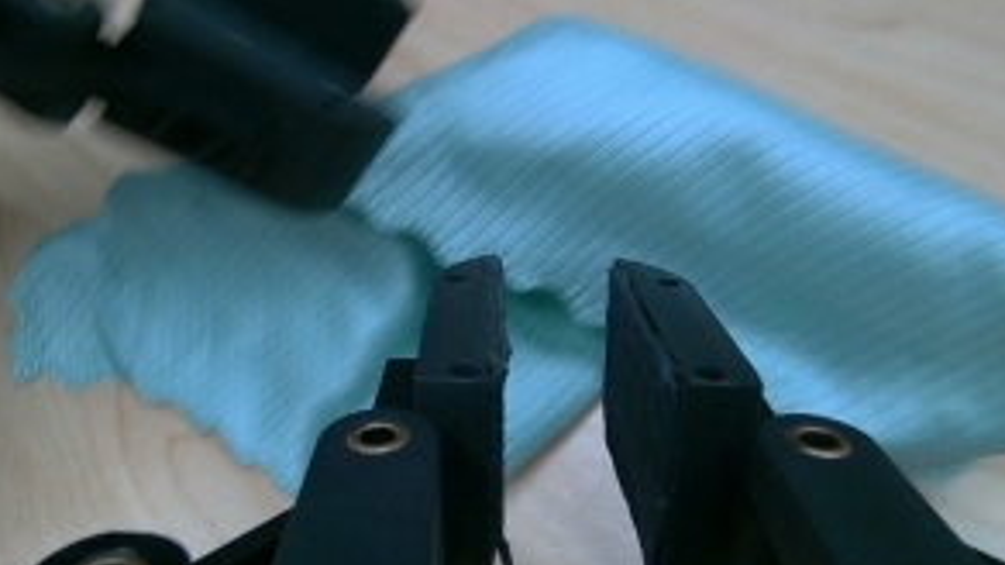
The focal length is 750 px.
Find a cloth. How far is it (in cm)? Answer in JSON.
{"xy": [927, 325], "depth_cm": 12.5}
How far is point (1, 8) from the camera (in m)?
0.090
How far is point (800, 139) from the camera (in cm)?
13.0
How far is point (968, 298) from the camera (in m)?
0.121
